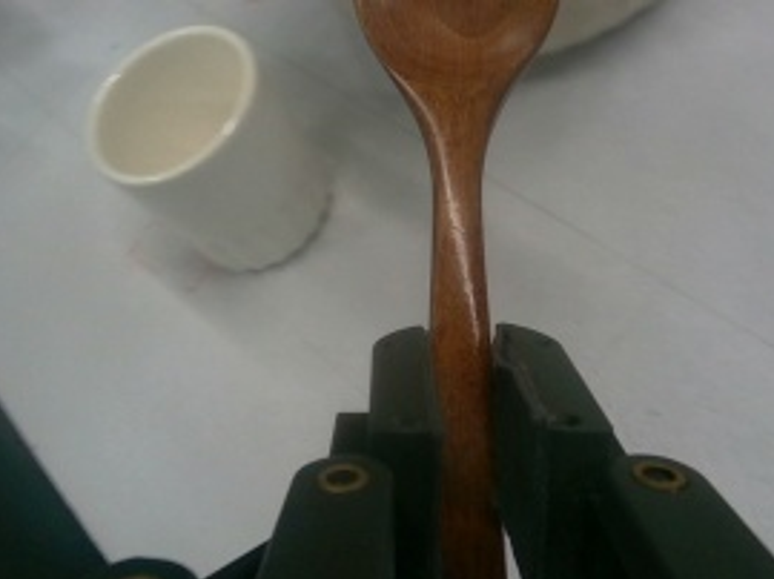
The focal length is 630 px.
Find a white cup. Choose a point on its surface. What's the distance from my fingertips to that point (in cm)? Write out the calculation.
Where the fingertips would meet: pixel (455, 379), depth ≈ 11.2 cm
White cup: pixel (167, 90), depth ≈ 22.6 cm
Ahead = object depth − fingertip depth = 22.6 − 11.2 = 11.4 cm
Right of the fingertips ≈ -9.6 cm
Down from the fingertips ≈ -9.9 cm
Straight-line distance = √(ahead² + right² + down²) = √(11.4² + (-9.6)² + (-9.9)²) = 17.9 cm
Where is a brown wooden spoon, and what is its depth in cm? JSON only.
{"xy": [454, 47], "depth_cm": 11.4}
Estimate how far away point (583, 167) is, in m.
0.226
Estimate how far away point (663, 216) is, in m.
0.211
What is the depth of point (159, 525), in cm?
22.8
